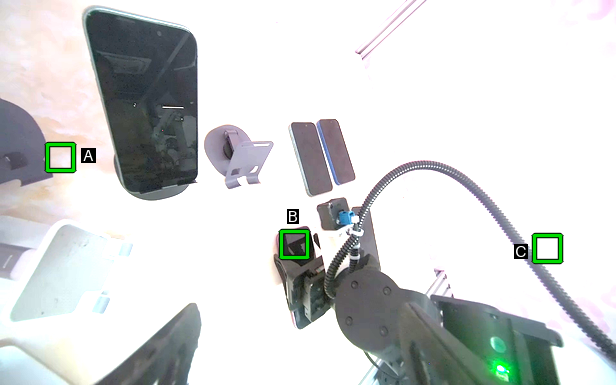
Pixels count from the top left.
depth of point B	36 cm
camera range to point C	52 cm
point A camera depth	23 cm
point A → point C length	92 cm
